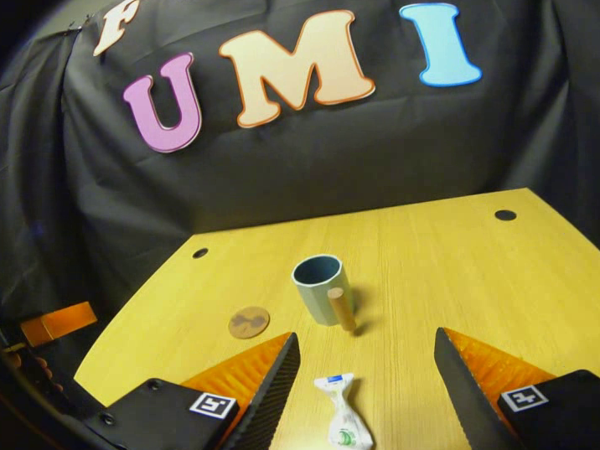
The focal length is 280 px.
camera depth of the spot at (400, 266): 48.9 centimeters.
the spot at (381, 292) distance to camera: 44.1 centimeters.
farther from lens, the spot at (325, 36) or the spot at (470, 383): The spot at (325, 36).
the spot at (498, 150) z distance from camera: 54.9 centimeters.
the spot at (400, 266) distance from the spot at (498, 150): 46.2 centimeters.
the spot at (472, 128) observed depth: 54.0 centimeters.
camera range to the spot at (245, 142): 67.0 centimeters.
